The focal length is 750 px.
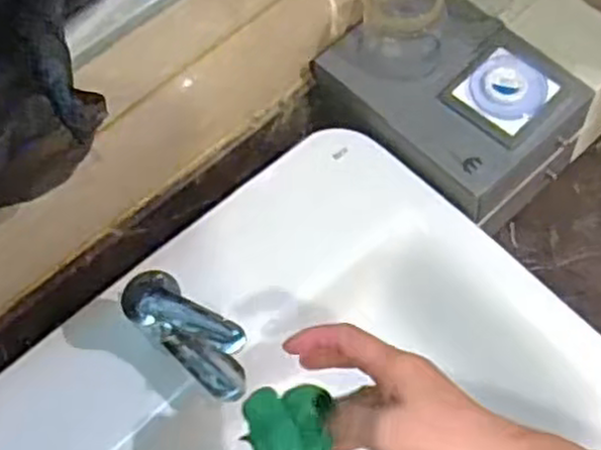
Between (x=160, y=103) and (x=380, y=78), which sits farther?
(x=380, y=78)

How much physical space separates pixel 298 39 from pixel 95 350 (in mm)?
358

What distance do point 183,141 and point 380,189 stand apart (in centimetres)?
19.4

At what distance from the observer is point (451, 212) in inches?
28.05

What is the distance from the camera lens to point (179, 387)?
2.211 feet

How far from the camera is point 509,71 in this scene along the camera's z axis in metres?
0.720

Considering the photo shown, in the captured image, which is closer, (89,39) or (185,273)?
(89,39)

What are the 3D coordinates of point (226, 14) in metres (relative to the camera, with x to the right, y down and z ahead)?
(-0.061, -0.179, 0.663)

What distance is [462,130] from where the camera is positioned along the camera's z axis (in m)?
0.713

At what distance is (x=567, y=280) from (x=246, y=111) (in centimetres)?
37.7

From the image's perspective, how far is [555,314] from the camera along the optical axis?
2.096 feet

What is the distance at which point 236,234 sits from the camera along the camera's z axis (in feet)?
2.406

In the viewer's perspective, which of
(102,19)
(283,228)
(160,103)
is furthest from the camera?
(283,228)

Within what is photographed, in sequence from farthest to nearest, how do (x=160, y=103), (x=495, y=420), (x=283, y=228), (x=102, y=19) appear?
1. (x=283, y=228)
2. (x=160, y=103)
3. (x=102, y=19)
4. (x=495, y=420)

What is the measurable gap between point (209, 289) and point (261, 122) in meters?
0.193

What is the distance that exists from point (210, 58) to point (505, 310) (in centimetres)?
34.7

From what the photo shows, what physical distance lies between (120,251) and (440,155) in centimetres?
32.9

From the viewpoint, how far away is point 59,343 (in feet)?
2.290

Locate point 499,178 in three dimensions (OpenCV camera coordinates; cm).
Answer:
(18.9, -4.5, 69.7)

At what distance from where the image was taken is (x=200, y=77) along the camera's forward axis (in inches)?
27.07

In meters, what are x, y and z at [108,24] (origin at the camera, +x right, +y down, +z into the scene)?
(-0.132, -0.139, 0.552)

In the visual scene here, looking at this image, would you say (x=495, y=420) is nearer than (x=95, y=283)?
Yes

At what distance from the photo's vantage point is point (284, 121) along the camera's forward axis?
81.1 cm
